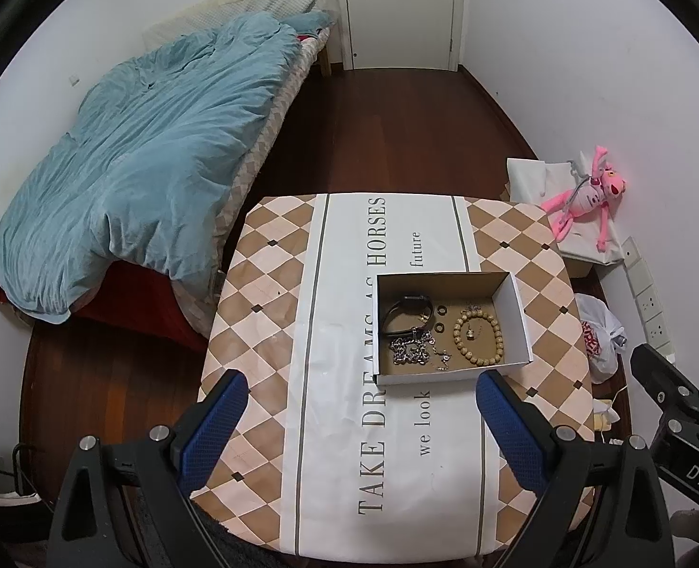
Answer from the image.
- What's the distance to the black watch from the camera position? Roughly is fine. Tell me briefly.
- Looks like 391 mm.
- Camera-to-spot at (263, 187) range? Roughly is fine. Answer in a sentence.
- It's roughly 1220 mm from the lens.
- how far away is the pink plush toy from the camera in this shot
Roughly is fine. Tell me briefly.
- Around 668 mm.
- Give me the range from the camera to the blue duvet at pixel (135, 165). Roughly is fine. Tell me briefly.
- Looks like 386 mm.
